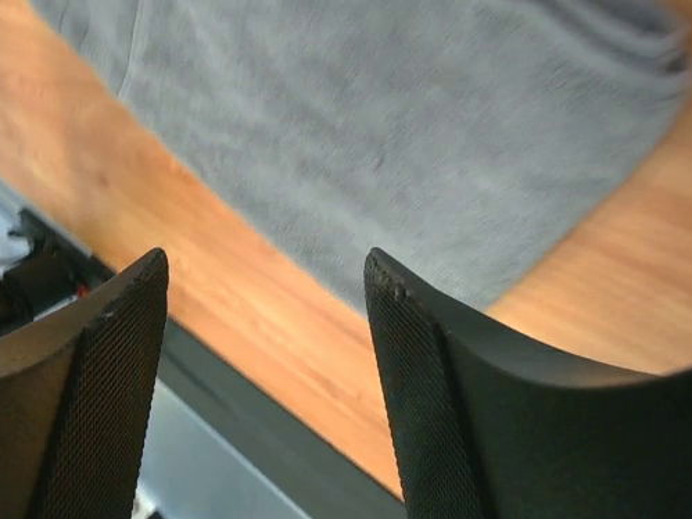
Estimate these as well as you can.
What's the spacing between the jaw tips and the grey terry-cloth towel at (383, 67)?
around 10.1 cm
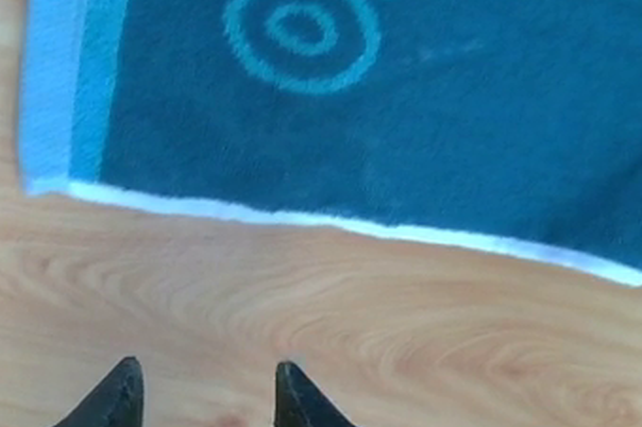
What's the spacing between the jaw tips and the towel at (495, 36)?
around 15.3 cm
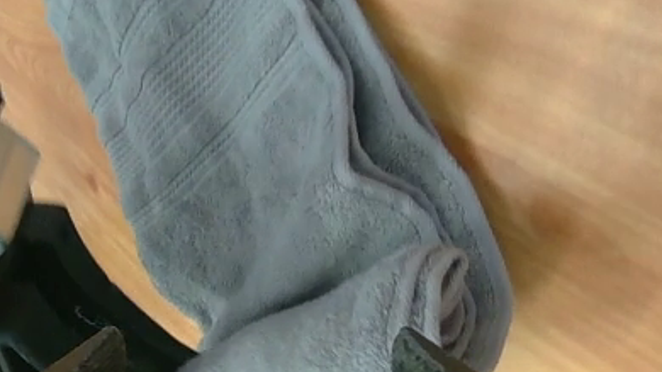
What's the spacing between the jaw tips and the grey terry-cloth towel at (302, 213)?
around 12.9 cm
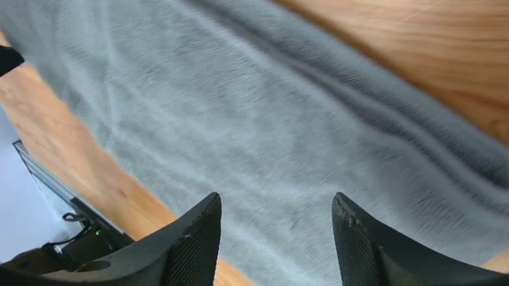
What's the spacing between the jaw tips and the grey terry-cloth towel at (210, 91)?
around 7.4 cm
